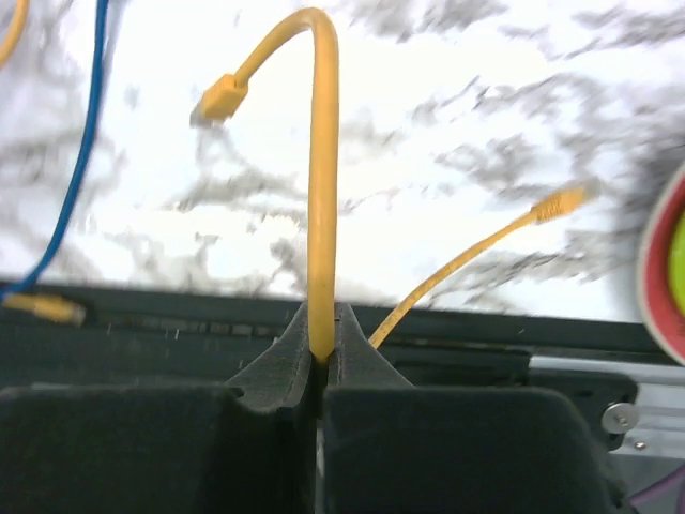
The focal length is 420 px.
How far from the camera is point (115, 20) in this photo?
0.268m

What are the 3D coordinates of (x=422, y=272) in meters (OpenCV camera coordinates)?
(0.058, 0.010, 0.316)

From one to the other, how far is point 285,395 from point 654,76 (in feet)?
1.052

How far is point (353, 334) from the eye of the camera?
112 mm

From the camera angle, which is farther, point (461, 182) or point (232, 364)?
point (232, 364)

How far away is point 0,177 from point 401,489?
0.382m

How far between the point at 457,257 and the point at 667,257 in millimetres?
138

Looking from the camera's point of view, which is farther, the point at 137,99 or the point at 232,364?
the point at 232,364

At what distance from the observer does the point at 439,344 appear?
1.101ft

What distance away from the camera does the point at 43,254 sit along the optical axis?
32.1cm

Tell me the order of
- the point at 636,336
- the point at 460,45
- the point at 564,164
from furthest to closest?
the point at 636,336 > the point at 564,164 > the point at 460,45

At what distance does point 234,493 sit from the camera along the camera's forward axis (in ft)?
0.137

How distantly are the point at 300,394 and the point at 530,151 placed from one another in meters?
0.270

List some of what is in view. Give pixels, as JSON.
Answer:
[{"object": "loose yellow cable", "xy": [319, 161]}]

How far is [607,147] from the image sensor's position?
284 mm

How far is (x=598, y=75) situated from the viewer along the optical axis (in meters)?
0.270

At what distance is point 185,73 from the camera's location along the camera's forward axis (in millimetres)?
277

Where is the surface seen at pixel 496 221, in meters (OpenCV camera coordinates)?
(0.108, -0.027, 0.302)
